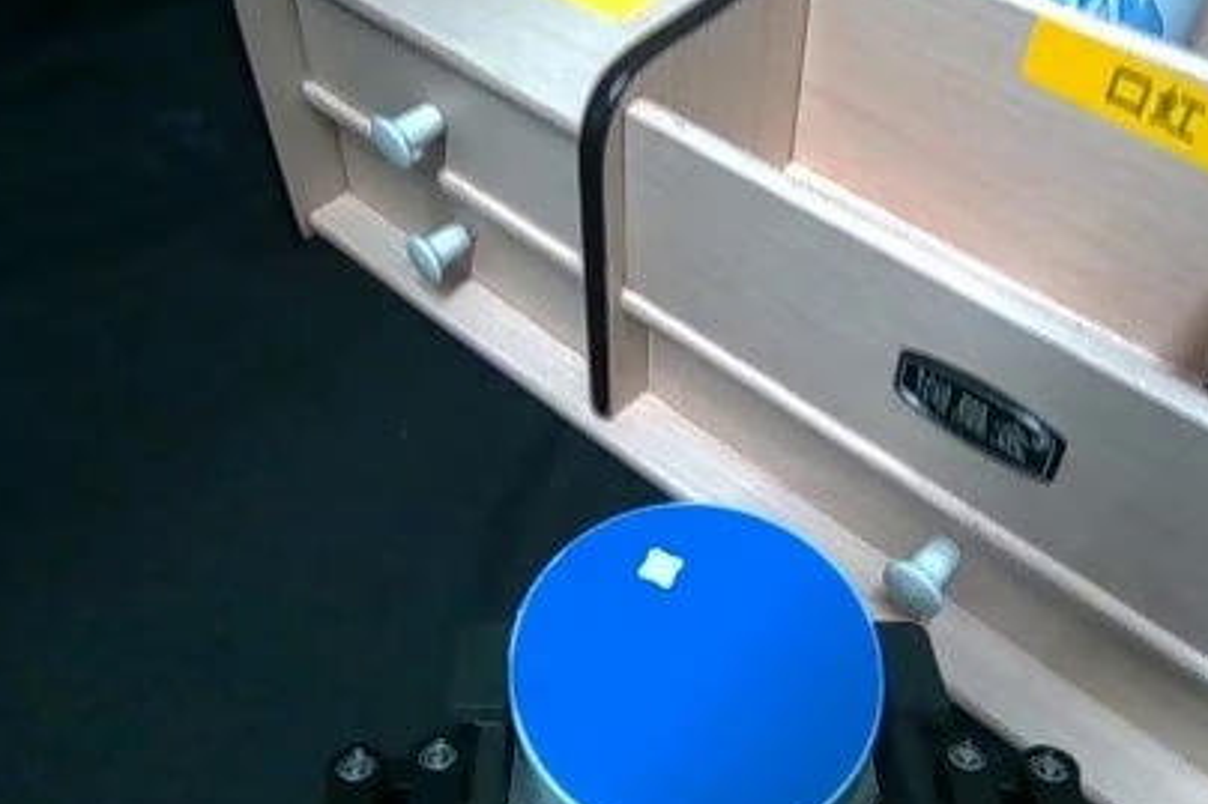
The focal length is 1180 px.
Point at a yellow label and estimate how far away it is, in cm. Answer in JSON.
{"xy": [1200, 124], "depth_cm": 19.7}
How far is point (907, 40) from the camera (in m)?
0.230
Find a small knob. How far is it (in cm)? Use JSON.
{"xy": [402, 138], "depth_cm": 25.5}
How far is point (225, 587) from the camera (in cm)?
24.3
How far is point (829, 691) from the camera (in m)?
0.144
